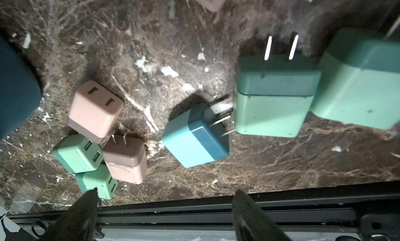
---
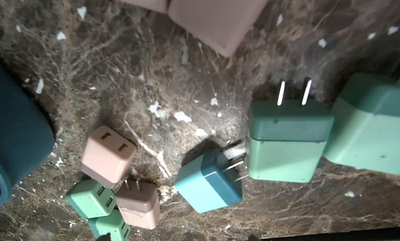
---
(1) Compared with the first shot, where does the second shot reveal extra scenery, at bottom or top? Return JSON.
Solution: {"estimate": "top"}
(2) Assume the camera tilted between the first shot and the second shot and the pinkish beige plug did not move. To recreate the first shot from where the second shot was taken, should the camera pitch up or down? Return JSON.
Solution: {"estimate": "down"}
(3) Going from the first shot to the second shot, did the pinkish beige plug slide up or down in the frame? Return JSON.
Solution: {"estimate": "down"}
